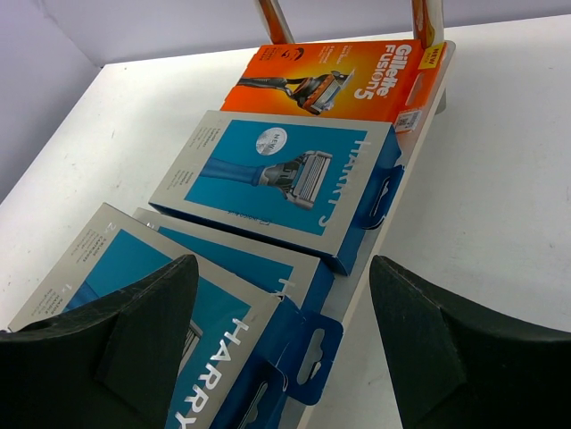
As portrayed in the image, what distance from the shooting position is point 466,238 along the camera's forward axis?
0.955 feet

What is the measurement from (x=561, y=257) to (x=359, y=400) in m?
0.184

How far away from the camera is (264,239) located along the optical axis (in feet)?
0.822

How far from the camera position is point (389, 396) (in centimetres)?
25.6

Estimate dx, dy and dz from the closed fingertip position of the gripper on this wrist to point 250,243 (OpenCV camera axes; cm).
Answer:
(-2.1, 0.3, 9.9)

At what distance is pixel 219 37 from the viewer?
58.8cm

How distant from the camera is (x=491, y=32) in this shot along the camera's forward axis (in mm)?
392

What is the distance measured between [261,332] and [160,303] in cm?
8.2

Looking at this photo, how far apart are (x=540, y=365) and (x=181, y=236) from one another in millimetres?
257

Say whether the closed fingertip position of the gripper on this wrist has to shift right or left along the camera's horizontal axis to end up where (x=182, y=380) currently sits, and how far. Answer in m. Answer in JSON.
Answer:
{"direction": "left", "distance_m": 0.049}

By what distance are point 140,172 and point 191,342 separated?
38.7 cm

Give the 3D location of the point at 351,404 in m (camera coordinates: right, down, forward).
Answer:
(0.051, 0.144, 0.263)

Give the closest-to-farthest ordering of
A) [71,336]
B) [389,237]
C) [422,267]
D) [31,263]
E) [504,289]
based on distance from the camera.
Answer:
[71,336] < [504,289] < [422,267] < [389,237] < [31,263]

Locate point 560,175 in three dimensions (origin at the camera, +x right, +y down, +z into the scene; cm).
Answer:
(22.9, -3.1, 28.7)

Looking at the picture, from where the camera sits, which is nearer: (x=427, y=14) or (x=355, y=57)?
(x=427, y=14)

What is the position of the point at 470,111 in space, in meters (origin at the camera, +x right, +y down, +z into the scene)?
(0.189, -0.103, 0.352)

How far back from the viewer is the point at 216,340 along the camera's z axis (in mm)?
184

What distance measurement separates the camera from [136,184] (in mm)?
507

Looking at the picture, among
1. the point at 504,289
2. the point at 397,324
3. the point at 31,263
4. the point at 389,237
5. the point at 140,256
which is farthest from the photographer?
the point at 31,263

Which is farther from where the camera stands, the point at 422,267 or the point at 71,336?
the point at 422,267

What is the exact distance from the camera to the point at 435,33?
0.292 metres

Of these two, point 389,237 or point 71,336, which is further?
point 389,237

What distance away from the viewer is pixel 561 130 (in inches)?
12.03

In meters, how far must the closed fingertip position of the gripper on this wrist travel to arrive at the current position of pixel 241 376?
0.067

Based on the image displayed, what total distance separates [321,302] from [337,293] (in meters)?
0.014

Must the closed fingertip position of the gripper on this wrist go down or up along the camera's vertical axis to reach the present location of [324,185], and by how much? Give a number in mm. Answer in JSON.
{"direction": "up", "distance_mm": 38}

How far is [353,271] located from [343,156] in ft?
0.270
